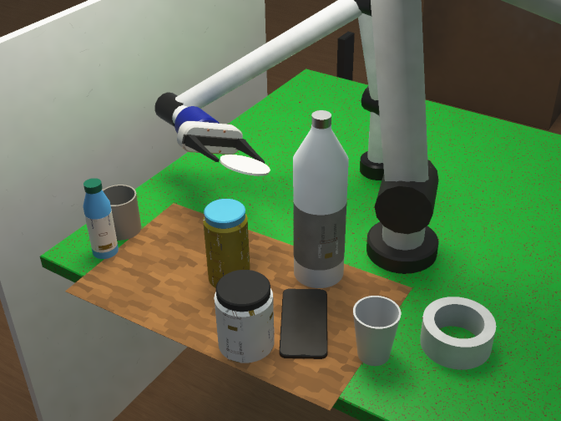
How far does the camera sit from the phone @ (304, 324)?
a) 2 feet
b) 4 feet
b) 4 feet
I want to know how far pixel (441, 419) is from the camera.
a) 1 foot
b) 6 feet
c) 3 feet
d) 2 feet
c) 3 feet
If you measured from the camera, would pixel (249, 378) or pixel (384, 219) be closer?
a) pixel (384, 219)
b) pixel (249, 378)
a) pixel (384, 219)
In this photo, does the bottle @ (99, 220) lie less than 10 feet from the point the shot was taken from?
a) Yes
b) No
a) Yes
